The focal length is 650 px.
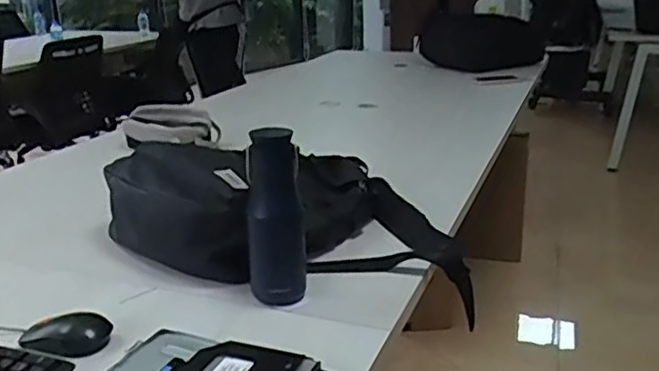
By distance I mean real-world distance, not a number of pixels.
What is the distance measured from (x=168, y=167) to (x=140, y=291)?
194 mm

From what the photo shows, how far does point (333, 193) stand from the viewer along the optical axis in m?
1.19

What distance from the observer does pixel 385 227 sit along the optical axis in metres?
1.07

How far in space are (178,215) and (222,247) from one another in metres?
0.09

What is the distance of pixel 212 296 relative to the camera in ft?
2.83

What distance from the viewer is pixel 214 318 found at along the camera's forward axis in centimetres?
80.9

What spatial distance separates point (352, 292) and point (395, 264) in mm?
107

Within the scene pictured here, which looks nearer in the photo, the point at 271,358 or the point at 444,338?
the point at 271,358

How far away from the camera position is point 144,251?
0.98 meters

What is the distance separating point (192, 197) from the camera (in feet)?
3.03

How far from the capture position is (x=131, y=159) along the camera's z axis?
3.517 ft

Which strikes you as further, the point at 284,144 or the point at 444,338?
the point at 444,338

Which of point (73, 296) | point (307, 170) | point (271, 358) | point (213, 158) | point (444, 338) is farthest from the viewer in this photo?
point (444, 338)

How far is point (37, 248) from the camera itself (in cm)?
113.7

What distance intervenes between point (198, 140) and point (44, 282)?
0.76 metres

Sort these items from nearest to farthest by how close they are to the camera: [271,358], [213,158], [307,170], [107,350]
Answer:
[271,358] → [107,350] → [213,158] → [307,170]

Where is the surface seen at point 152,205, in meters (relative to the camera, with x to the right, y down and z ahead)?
(-0.259, 0.029, 0.953)

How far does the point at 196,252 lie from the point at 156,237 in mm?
75

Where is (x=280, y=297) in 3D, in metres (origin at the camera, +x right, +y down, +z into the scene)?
(-0.062, 0.144, 0.836)

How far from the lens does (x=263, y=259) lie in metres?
0.83

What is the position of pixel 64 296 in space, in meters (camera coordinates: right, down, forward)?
(-0.364, 0.153, 0.896)

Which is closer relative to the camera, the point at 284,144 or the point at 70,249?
the point at 284,144

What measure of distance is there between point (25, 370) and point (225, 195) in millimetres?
352
